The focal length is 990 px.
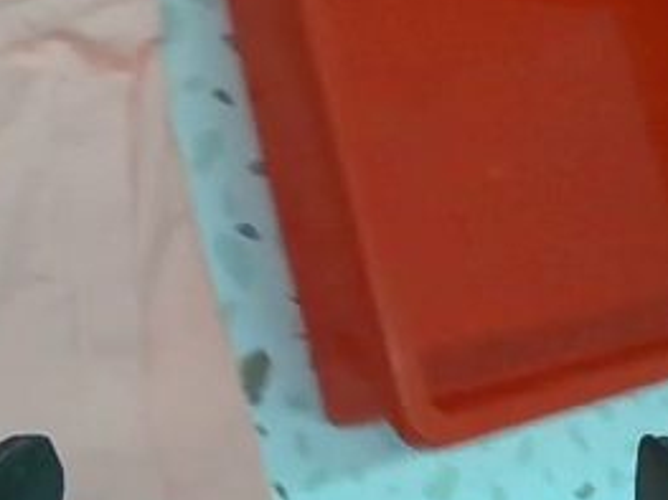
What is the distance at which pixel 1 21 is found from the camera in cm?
39.8

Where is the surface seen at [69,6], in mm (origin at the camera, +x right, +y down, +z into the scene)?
(-107, -99, 413)

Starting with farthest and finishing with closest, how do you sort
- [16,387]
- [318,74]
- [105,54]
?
[105,54]
[318,74]
[16,387]

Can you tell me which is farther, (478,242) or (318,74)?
(478,242)

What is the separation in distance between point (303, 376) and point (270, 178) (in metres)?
0.089

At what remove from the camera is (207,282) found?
418mm

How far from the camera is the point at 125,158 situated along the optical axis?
413mm

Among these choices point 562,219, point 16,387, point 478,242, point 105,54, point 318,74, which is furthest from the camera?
point 562,219

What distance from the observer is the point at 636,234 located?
58.7 centimetres

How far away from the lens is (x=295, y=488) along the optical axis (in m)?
0.414

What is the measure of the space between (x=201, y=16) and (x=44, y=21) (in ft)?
0.250

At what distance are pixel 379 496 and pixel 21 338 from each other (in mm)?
170

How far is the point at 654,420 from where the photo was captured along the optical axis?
0.558 m

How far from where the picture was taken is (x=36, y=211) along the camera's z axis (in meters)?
0.385

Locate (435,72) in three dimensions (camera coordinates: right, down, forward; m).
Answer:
(0.054, -0.093, 0.525)

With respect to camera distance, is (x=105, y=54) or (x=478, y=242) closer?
(x=105, y=54)

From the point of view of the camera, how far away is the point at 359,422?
1.381 ft

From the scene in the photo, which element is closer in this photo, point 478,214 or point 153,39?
point 153,39

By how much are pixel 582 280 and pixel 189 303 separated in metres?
0.241

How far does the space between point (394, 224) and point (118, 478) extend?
18.3 cm

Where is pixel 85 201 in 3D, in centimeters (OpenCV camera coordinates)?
(-9.7, -1.9, 39.8)

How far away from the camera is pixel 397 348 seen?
366 millimetres

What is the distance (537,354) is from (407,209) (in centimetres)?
10.5
